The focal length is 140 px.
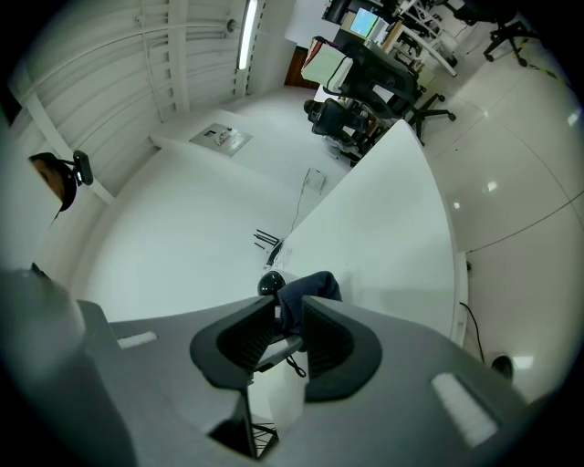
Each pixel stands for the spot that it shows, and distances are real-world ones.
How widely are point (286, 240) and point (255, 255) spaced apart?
1.291ft

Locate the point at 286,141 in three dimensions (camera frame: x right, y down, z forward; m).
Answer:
(-0.040, -1.113, 1.577)

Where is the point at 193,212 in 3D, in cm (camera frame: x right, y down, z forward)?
(-90.5, -15.7, 115.4)

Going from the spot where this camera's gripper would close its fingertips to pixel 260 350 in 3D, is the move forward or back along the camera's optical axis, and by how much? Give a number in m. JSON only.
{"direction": "back", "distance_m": 0.029}

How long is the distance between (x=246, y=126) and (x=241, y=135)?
238 millimetres

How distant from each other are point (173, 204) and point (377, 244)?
62.81 inches

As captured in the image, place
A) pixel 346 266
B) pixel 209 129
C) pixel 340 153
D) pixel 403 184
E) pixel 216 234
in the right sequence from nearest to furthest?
pixel 403 184, pixel 346 266, pixel 216 234, pixel 209 129, pixel 340 153

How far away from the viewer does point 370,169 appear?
25.5 centimetres

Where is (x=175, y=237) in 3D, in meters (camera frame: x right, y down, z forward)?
(-1.020, 0.073, 1.033)

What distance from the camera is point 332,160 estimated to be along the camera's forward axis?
1713 millimetres

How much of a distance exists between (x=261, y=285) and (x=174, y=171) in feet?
5.807

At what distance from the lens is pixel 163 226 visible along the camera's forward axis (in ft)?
3.359

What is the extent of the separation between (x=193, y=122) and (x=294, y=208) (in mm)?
1746

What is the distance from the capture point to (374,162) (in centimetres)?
24.8

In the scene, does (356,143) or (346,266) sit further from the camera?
(356,143)

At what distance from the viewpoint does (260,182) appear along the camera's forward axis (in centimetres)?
130.8

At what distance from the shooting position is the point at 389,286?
120 mm

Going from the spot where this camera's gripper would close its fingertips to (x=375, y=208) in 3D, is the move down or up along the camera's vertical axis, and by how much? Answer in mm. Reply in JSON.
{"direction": "up", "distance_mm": 87}

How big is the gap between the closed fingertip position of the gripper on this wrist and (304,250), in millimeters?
370

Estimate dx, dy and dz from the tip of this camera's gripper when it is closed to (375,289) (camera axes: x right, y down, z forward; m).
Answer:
(0.106, 0.016, 0.029)

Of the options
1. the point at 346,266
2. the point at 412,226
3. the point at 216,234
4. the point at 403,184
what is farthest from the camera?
the point at 216,234

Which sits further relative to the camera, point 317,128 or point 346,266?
point 317,128

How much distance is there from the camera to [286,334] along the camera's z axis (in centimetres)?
14.7

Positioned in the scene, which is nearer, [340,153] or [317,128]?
[317,128]

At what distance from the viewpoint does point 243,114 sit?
1.889 m

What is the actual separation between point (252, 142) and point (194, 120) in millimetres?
931

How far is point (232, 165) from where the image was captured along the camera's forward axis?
124.7cm
